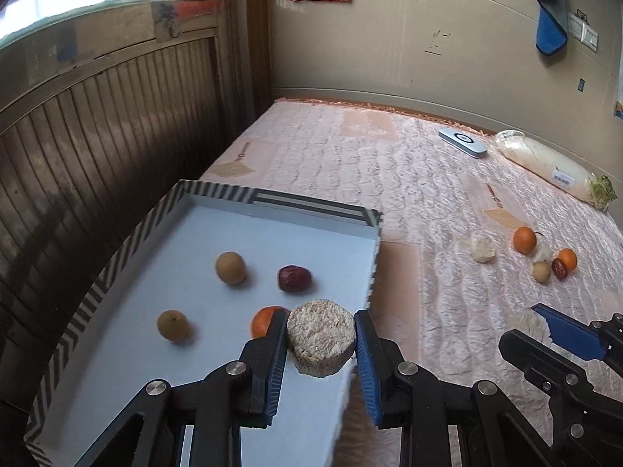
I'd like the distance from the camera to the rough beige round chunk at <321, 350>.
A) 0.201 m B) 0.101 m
B
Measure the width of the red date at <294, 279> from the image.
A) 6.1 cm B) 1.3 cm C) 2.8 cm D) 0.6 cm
C
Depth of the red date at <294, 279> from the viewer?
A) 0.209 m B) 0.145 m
A
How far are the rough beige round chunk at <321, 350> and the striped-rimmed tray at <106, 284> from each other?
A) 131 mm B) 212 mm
B
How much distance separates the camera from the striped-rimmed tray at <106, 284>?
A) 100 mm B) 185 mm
B
